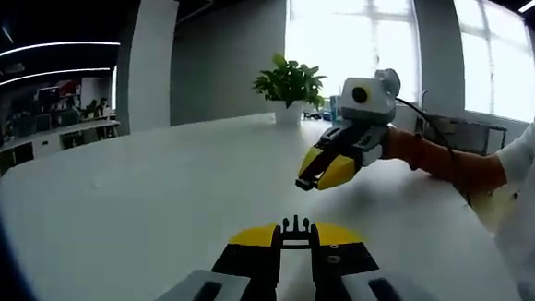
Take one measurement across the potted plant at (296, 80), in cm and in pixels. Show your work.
Physical size ≈ 29.1 cm
Edges: (270, 101), (316, 66)
Size in the image = √((316 − 270)² + (101 − 66)²) = 58 px
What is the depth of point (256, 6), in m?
2.442
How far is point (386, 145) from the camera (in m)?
0.262
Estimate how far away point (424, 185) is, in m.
0.276
